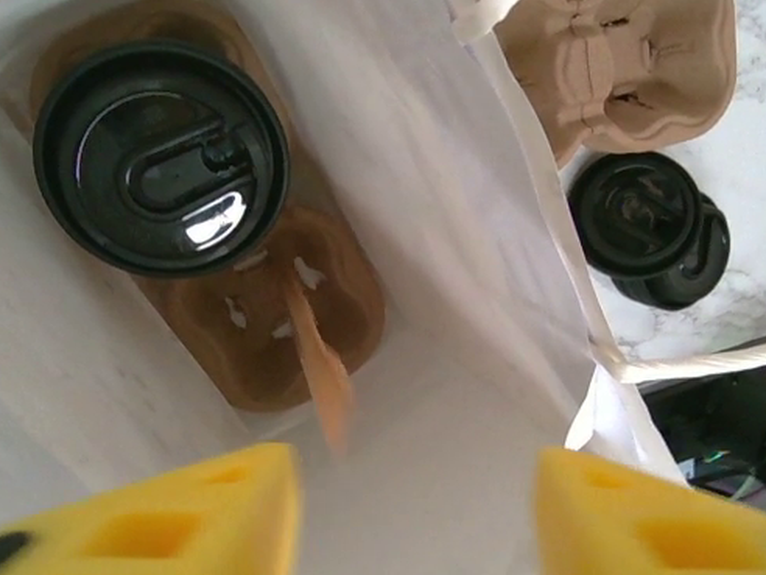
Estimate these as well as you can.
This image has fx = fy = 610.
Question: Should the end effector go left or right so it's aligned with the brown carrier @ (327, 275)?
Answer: The answer is left.

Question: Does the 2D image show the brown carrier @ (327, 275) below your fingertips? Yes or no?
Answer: No.

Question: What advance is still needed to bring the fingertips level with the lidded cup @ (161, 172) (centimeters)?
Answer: I'd say 13.5 centimeters.

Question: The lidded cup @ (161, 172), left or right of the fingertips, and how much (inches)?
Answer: It's 3.6 inches left.

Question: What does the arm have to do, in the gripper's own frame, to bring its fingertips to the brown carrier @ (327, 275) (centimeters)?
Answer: The gripper should go 5.2 centimeters left, 8.7 centimeters down and 23.2 centimeters forward.

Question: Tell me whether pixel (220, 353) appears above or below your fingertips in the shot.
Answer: Pixel (220, 353) appears above the fingertips in the shot.

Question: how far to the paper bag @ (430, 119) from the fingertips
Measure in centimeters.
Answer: The paper bag @ (430, 119) is 8.6 centimeters away.

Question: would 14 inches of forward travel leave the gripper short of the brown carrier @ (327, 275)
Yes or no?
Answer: No.

